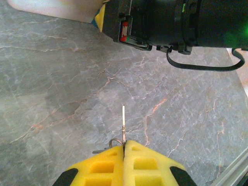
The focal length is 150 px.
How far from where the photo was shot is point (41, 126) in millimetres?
173

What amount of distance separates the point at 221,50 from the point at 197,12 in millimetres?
613

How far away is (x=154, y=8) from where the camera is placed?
15.4 centimetres

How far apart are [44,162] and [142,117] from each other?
6.29 inches

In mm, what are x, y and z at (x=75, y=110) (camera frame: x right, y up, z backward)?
(-62, -23, -200)

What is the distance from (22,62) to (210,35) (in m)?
0.203

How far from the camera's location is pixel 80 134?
19.5 centimetres

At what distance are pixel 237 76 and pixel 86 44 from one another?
67.2 centimetres

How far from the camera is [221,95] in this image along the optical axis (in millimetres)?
483

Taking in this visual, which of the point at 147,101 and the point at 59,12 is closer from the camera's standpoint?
the point at 59,12

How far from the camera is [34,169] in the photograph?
0.157m

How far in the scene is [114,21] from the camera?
19.0cm

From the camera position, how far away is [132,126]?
0.245m

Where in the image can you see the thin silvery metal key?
(123, 123)

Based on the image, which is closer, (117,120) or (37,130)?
(37,130)

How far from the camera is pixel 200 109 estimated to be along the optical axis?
0.382 meters

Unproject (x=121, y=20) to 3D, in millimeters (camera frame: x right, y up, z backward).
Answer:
(0, 75, -157)

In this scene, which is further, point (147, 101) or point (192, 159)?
point (192, 159)
